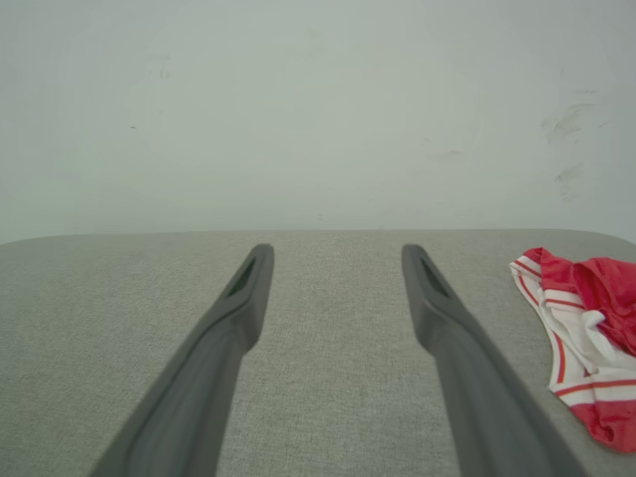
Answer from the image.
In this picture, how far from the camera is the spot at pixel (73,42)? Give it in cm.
63.9 cm.
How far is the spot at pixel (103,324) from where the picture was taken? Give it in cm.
33.2 cm.
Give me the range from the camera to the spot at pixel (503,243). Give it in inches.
16.0 in.
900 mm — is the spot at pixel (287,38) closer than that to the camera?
Yes.
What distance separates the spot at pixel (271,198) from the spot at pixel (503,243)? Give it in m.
0.464 m.
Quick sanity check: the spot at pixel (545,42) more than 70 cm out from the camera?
No.
